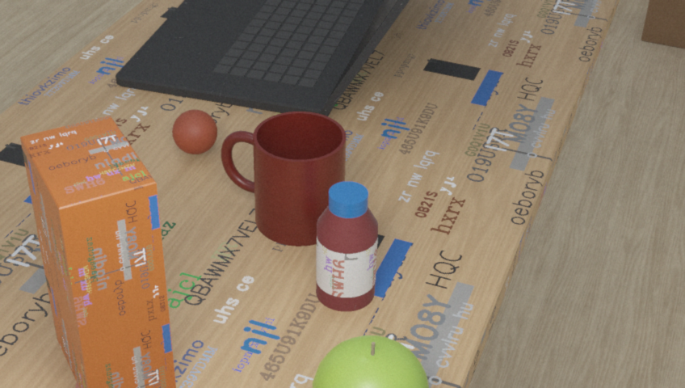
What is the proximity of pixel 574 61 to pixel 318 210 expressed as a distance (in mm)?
441

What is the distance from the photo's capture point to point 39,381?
773 mm

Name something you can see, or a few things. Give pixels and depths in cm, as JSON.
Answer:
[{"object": "laptop", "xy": [262, 52], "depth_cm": 116.4}, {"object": "ball", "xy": [195, 132], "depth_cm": 99.0}]

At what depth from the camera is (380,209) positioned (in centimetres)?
95.4

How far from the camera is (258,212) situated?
913 mm

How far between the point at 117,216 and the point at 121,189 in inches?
0.72

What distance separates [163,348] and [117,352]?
0.034 metres

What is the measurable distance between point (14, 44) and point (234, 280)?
6.245 ft

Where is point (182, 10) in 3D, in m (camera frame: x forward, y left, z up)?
(1.242, 0.187, 0.214)

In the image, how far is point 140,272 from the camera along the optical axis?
0.696 meters

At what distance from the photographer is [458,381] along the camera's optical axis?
0.783 m

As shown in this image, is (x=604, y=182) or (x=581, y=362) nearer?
(x=581, y=362)

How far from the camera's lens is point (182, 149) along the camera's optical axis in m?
1.005

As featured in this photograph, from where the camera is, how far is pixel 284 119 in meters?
0.918

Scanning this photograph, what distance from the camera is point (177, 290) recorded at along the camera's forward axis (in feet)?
2.815

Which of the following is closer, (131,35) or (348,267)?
(348,267)

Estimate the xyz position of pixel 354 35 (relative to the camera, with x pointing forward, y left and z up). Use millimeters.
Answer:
(1201, -13, 179)

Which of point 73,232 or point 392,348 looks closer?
point 73,232
